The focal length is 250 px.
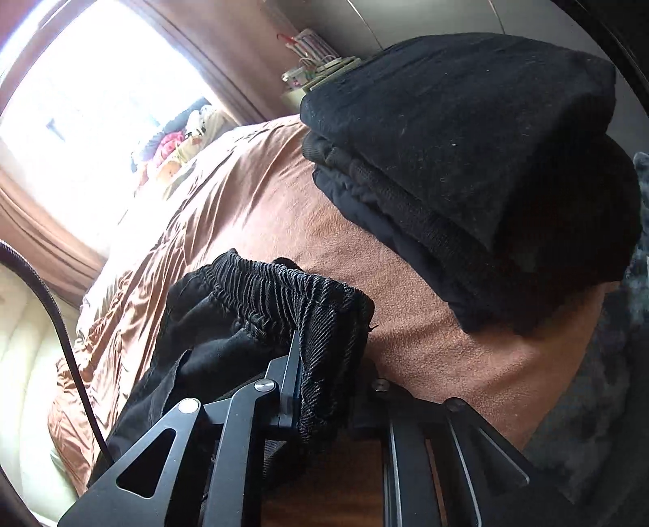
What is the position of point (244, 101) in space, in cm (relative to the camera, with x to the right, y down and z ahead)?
(-48.0, -105.9, 122.8)

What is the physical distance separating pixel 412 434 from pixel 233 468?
0.044m

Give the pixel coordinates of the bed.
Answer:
[426, 324]

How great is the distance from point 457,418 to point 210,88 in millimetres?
1704

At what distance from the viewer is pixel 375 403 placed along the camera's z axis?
0.070 metres

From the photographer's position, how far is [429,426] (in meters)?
0.058

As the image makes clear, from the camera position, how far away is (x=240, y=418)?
59mm

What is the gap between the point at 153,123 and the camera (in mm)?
1616

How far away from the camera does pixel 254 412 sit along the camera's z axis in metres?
0.062

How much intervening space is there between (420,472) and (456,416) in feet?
0.080

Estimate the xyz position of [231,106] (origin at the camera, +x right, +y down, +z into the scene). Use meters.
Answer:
(-0.547, -1.011, 1.202)

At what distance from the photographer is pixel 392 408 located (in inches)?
2.55

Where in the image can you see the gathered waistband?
(292, 292)

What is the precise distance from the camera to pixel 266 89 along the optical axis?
1257 mm

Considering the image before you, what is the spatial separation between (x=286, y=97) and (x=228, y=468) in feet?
5.765

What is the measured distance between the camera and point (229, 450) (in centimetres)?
4.7
